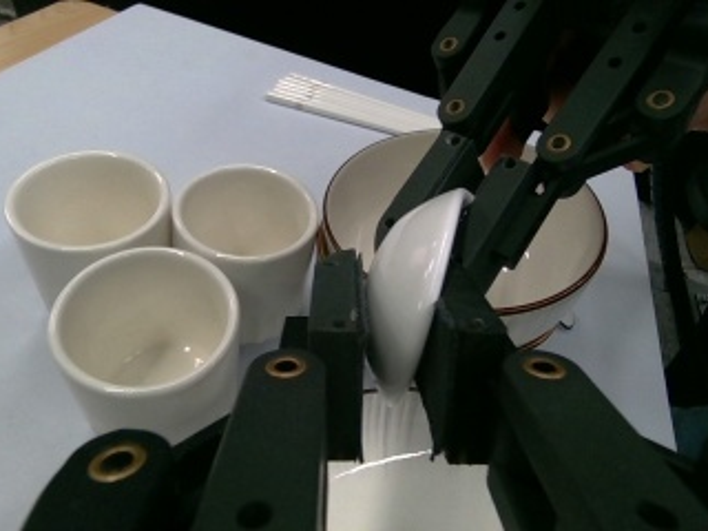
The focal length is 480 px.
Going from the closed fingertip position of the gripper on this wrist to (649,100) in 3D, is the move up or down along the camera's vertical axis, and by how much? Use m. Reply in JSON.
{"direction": "up", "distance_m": 0.045}

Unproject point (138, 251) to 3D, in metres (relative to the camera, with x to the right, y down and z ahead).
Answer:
(-0.083, -0.006, 0.181)

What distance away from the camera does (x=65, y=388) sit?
0.210 m

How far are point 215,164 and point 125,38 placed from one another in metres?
0.195

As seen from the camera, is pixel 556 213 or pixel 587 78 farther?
pixel 556 213

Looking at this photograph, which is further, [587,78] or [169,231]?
[169,231]

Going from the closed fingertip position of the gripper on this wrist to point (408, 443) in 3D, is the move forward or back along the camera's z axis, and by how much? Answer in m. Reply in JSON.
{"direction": "forward", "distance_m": 0.088}

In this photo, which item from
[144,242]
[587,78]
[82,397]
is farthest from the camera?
[144,242]

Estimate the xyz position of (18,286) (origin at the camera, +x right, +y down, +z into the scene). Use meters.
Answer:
(-0.171, 0.011, 0.240)

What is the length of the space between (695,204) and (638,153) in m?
0.305

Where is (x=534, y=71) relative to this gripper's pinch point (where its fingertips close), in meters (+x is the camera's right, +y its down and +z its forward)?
(0.047, -0.066, 0.031)

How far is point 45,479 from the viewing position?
0.185m

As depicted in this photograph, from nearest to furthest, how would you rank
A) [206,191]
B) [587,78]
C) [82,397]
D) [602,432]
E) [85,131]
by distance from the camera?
[602,432], [587,78], [82,397], [206,191], [85,131]

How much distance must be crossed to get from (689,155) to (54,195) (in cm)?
43.7

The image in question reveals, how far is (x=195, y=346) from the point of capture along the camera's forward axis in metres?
0.216

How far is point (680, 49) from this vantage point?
111mm

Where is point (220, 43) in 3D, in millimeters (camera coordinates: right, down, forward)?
(-128, -212, 453)

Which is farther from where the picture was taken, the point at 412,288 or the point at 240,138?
the point at 240,138

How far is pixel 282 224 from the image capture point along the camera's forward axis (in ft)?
0.792

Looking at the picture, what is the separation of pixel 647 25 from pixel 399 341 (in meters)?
0.099

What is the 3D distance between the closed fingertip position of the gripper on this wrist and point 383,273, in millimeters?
24

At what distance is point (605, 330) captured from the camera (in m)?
0.297

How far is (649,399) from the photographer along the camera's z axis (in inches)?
10.61

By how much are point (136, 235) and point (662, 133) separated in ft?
0.577

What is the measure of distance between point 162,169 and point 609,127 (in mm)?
281

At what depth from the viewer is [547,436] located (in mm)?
53

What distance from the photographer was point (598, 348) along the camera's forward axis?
0.287m
